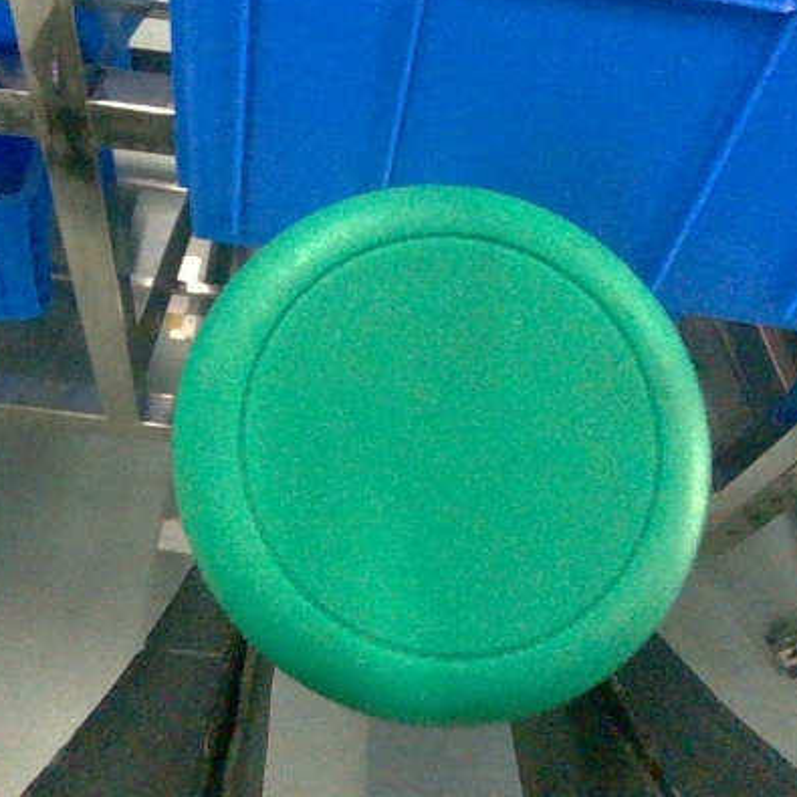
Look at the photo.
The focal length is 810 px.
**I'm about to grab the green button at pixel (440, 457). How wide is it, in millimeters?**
42

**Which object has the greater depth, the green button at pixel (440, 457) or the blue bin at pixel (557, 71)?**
blue bin

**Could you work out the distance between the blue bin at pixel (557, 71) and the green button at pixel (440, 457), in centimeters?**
29

